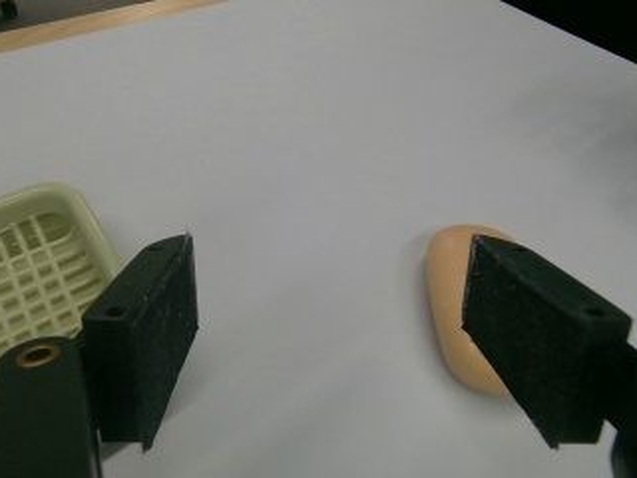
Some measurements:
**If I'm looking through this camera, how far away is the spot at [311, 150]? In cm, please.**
29.2

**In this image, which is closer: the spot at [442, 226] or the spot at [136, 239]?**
spot at [136, 239]

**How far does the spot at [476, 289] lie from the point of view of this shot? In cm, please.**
9.9

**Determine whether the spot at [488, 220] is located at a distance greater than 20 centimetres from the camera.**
Yes.

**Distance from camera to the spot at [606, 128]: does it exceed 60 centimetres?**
No.

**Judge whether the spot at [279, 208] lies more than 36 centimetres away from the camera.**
No.

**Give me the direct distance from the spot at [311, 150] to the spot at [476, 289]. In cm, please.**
20.9

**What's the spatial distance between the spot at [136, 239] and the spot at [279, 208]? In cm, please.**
8.3

